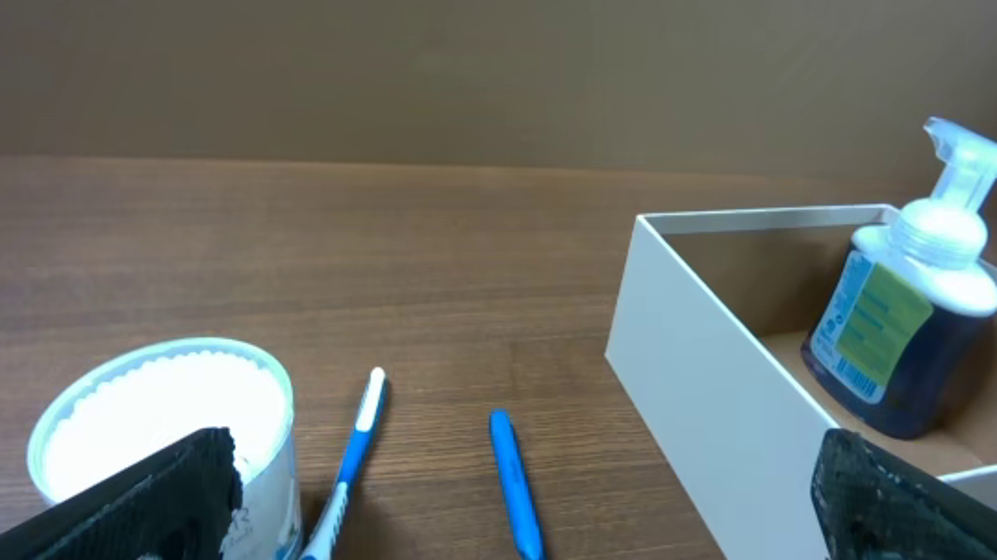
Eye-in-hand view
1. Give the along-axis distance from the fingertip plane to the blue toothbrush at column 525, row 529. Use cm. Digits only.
10.7
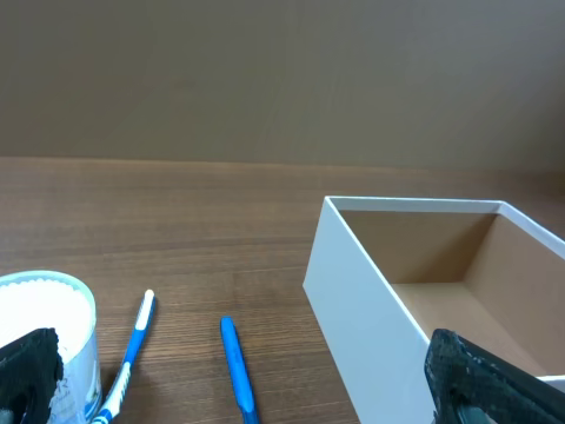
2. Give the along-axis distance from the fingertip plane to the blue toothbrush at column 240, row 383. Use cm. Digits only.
11.5
